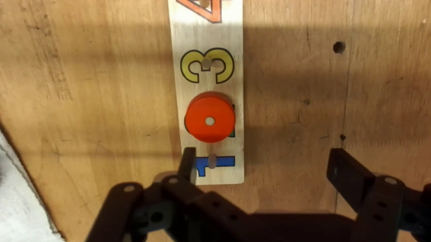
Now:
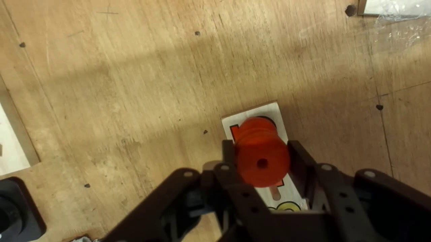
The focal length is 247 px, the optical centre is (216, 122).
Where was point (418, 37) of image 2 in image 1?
out of view
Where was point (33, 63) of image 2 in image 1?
out of view
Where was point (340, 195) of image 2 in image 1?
on the gripper
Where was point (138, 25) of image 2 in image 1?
out of view
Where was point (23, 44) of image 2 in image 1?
out of view
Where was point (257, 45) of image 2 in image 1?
out of view
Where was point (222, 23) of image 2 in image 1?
out of view
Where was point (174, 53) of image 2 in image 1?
out of view
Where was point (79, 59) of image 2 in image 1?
out of view
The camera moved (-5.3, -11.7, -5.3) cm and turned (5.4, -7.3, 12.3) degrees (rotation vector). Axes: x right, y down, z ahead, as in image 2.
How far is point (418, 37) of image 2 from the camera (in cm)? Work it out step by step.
Same point in image 1: out of view, so can't triangulate
Estimated depth ≈ 20.8 cm
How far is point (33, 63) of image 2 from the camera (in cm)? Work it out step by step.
Same point in image 1: out of view, so can't triangulate
Estimated depth ≈ 24.0 cm
